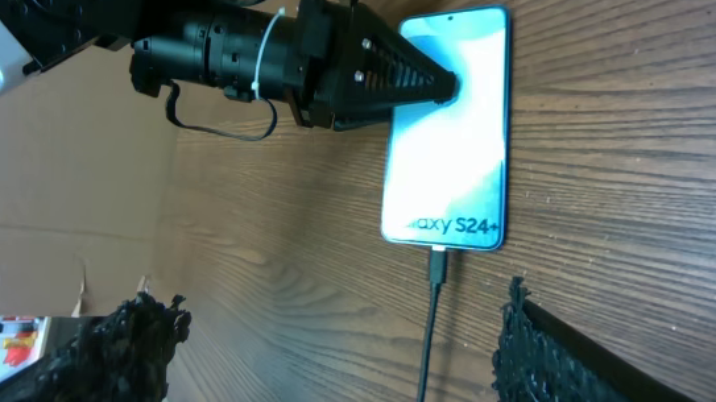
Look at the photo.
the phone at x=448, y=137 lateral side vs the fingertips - Right.
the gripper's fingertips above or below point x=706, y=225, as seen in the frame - Below.
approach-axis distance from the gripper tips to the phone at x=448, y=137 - 197 mm.
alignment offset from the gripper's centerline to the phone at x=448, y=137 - Right 71 mm, down 33 mm.
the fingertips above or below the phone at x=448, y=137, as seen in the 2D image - Below.
